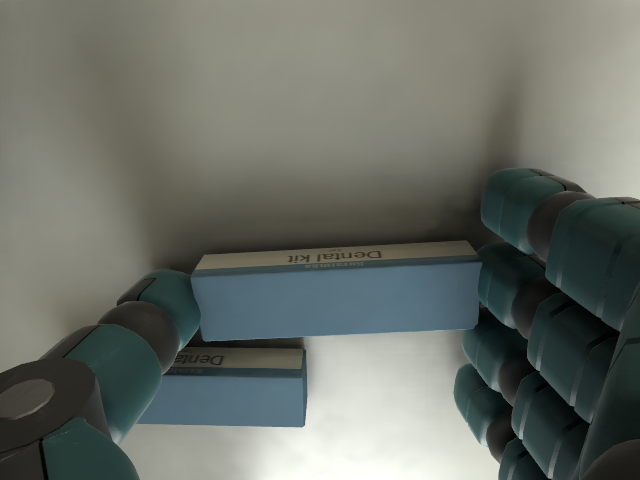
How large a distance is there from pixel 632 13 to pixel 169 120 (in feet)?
0.53

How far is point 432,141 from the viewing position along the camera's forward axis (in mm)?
159

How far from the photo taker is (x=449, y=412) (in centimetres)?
21.3

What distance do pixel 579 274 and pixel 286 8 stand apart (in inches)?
4.71

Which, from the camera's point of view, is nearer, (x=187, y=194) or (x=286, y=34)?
(x=286, y=34)

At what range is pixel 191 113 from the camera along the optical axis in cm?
15.8

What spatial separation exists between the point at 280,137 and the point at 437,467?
0.19 meters

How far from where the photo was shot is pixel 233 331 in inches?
6.64

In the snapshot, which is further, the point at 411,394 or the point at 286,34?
the point at 411,394

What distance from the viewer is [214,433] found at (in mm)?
225

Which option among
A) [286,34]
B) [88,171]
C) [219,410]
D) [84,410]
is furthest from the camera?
[219,410]

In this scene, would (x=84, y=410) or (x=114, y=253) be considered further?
(x=114, y=253)

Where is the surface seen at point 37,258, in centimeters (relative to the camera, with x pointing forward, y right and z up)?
(18.6, -12.2, -0.8)

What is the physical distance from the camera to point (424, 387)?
0.21 meters

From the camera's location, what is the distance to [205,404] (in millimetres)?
190

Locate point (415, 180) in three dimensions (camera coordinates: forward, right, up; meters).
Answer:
(0.165, 0.037, 0.023)

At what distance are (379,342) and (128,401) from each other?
0.11m

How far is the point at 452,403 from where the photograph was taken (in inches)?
8.27

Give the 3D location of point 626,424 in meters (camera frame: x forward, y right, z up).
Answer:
(0.052, 0.037, -0.022)

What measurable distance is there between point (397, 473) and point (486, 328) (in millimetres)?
118

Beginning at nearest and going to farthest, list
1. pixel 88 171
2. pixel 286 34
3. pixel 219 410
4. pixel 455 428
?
pixel 286 34 < pixel 88 171 < pixel 219 410 < pixel 455 428

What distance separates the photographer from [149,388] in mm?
130

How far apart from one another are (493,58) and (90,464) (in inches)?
6.40
